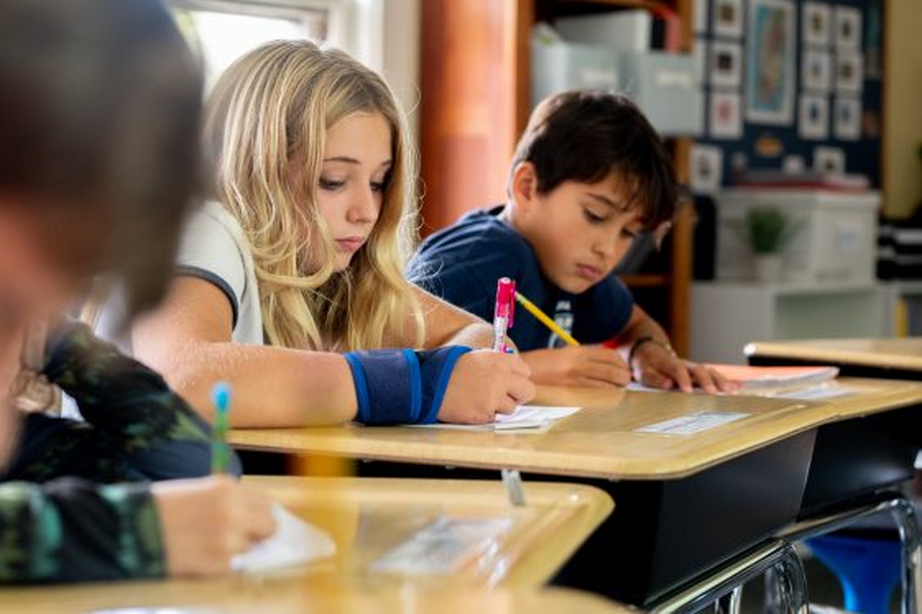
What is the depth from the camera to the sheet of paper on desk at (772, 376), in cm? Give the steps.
Edges: (707, 367), (838, 369)
Physical size across the view ≈ 21.4 cm
Size in pixels = √((838 − 707)² + (369 − 367)²) = 131 px
Focal length ≈ 1480 px
Depth = focal length × physical size ÷ size in pixels = 1480 × 21.4 ÷ 131 = 241.8 cm
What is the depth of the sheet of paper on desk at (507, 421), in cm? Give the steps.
Edges: (416, 427), (579, 408)
Physical size across the view ≈ 18.9 cm
Size in pixels = √((579 − 416)² + (427 − 408)²) = 164 px
Depth = focal length × physical size ÷ size in pixels = 1480 × 18.9 ÷ 164 = 170.6 cm
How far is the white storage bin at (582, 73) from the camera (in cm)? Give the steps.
Edges: (530, 71), (622, 71)
Physical size across the view ≈ 26.2 cm
Size in pixels = 622 − 530 = 92 px
Depth = focal length × physical size ÷ size in pixels = 1480 × 26.2 ÷ 92 = 421.5 cm
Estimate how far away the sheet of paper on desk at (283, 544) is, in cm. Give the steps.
Edges: (235, 555), (333, 555)
Physical size across the view ≈ 6.2 cm
Size in pixels = 333 − 235 = 98 px
Depth = focal length × physical size ÷ size in pixels = 1480 × 6.2 ÷ 98 = 93.6 cm
